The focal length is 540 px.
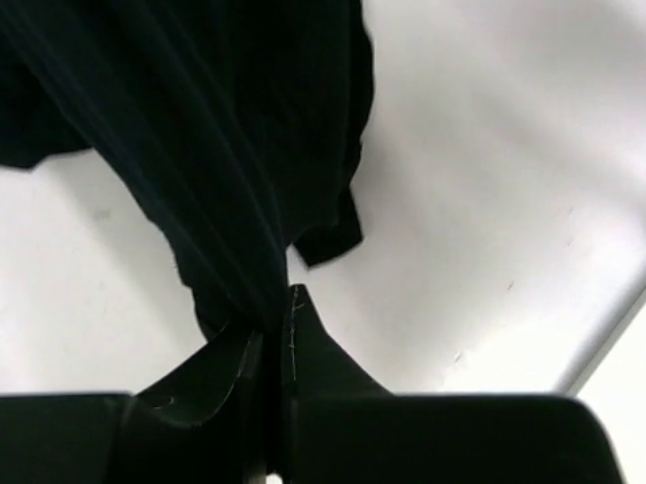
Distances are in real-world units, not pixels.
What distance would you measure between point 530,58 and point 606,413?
0.219 meters

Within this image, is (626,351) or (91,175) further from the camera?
(91,175)

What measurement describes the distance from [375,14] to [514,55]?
96 mm

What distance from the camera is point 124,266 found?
0.319m

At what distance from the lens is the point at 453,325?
1.006 ft

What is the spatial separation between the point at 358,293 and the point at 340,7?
186 millimetres

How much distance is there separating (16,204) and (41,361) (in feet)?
0.336

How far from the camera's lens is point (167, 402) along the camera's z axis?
0.072m

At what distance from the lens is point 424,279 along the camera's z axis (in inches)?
12.33

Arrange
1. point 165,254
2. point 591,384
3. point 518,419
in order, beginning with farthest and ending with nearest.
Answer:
point 165,254, point 591,384, point 518,419

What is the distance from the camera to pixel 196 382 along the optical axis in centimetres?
8.2

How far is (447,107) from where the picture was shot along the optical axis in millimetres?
340

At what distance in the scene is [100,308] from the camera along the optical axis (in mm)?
313

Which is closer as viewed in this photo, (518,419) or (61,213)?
(518,419)

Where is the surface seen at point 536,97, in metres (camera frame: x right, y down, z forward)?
(0.135, -0.092, 0.341)

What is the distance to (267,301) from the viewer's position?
12.6 cm

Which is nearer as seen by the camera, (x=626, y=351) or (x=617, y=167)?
(x=626, y=351)

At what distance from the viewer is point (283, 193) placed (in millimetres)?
308

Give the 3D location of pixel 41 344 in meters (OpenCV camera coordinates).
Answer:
(-0.167, 0.061, 0.308)

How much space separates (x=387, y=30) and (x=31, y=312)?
28.9 cm

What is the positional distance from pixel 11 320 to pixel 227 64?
0.202 meters

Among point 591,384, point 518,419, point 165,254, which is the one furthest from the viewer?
point 165,254

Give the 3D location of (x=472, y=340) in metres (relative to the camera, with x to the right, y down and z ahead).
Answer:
(0.084, 0.055, 0.304)
